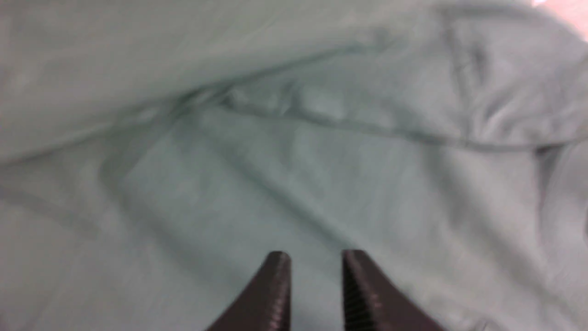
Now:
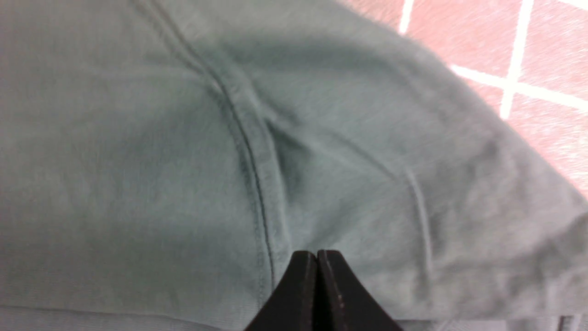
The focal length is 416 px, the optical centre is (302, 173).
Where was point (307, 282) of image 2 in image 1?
on the gripper
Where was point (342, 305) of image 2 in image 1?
on the gripper
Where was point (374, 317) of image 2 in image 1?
on the gripper
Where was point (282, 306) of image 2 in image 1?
on the gripper
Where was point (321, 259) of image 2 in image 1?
on the gripper
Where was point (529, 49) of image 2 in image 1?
out of view
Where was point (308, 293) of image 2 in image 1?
on the gripper
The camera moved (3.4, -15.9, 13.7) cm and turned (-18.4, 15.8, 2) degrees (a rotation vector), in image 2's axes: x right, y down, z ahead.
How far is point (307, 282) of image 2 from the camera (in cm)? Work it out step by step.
Match in image 1: it moves with the camera, so can't triangulate
Depth by eye ≈ 9.5 cm
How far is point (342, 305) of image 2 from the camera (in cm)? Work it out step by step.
Match in image 1: it moves with the camera, so can't triangulate
Depth by eye ≈ 8.4 cm
